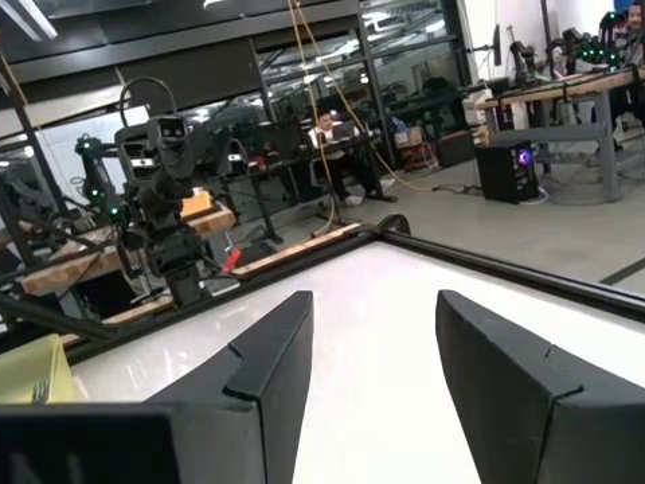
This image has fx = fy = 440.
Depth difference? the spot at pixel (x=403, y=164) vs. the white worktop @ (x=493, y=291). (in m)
4.910 meters
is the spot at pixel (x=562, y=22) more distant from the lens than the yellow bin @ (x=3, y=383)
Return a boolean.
True
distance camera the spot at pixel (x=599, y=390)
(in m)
0.061 meters
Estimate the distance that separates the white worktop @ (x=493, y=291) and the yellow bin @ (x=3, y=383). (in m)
0.680 meters
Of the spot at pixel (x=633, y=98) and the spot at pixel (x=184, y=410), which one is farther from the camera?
The spot at pixel (x=633, y=98)
